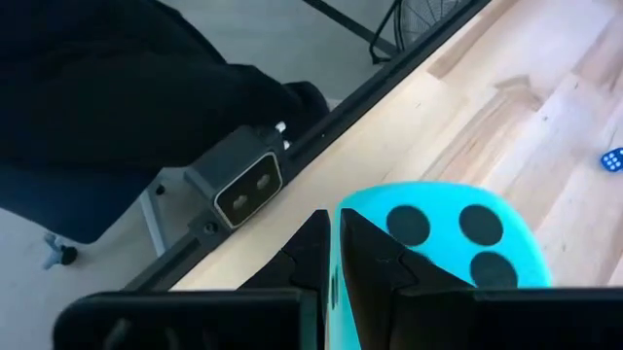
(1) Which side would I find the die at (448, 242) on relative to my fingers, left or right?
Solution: right
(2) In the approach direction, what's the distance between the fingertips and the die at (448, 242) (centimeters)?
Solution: 0.6 centimetres
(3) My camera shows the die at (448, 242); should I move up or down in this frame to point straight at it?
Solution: down
